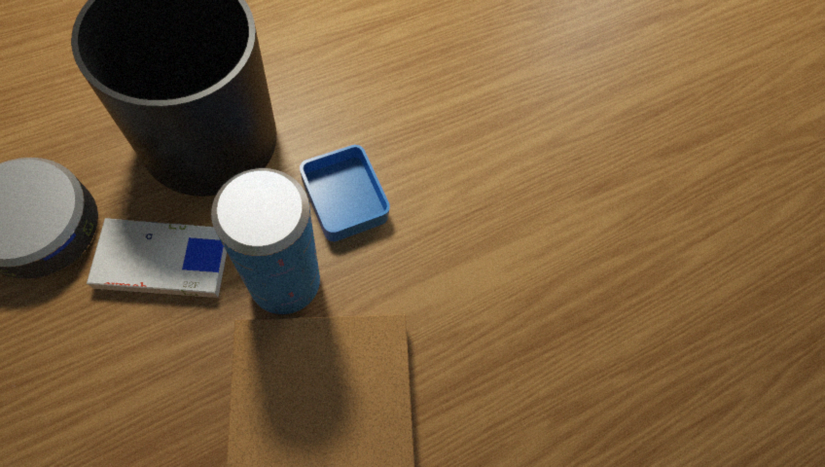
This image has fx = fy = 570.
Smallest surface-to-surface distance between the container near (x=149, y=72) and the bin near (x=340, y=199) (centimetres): 3.1
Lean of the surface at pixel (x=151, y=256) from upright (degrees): 90
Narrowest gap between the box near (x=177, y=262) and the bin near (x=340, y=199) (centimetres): 6.7
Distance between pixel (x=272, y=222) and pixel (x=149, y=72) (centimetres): 22.5
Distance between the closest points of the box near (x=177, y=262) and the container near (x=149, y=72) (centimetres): 3.0
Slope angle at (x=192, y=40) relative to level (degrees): 90
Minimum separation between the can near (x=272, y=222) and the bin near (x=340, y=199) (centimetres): 2.0
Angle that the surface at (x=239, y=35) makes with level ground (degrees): 90
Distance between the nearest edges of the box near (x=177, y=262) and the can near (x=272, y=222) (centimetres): 2.0
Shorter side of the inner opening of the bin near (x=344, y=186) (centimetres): 5.0
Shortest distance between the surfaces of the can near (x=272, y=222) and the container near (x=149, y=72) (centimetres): 6.2
